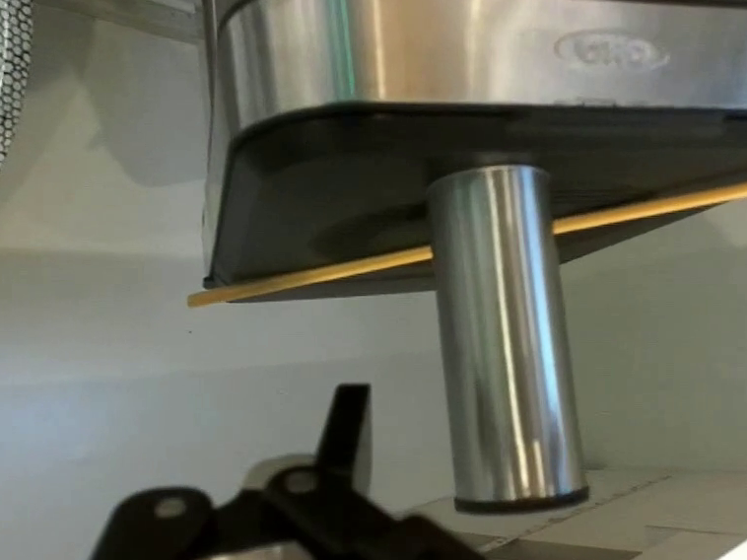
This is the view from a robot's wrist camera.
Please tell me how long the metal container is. 0.080 meters
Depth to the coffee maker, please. 0.155 meters
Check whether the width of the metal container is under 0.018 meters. No
